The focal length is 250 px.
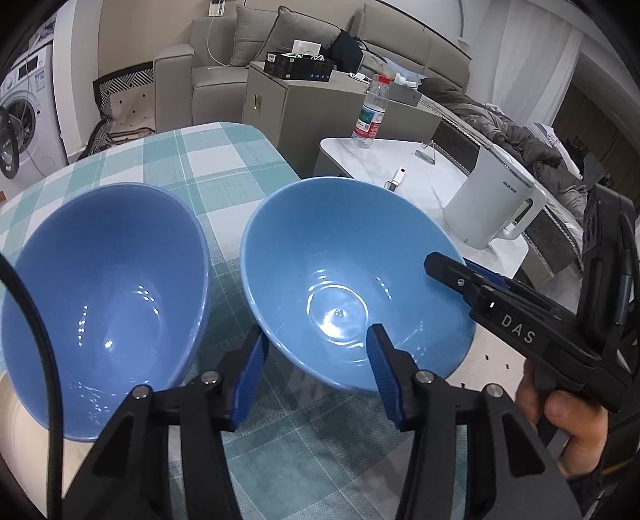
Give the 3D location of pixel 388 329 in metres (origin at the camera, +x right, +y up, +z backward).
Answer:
(0.059, -0.053, -0.196)

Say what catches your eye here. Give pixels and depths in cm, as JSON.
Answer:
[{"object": "darker blue bowl", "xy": [107, 288], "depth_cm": 15.1}, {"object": "lighter blue bowl", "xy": [343, 280], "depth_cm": 21.7}, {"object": "teal checked cloth", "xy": [208, 159], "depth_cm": 31.2}]

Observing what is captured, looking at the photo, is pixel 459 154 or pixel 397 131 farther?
pixel 459 154

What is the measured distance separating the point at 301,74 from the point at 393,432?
2.619 feet

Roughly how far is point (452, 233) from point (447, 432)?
558 millimetres

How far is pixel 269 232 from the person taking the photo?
6.41 inches

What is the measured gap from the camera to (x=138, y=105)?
3.724 ft

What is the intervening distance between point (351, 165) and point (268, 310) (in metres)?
0.513

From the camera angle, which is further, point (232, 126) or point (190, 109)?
point (190, 109)

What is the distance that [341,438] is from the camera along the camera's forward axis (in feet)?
0.512

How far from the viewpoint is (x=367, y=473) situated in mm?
140

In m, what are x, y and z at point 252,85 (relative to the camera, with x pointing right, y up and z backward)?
(-0.248, 0.676, -0.717)

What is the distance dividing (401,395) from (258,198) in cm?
26.9

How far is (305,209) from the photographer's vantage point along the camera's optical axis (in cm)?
18.9

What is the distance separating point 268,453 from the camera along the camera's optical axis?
138mm

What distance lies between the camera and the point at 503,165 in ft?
1.187

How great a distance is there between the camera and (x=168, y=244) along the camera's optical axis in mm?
146

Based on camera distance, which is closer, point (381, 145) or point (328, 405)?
point (328, 405)
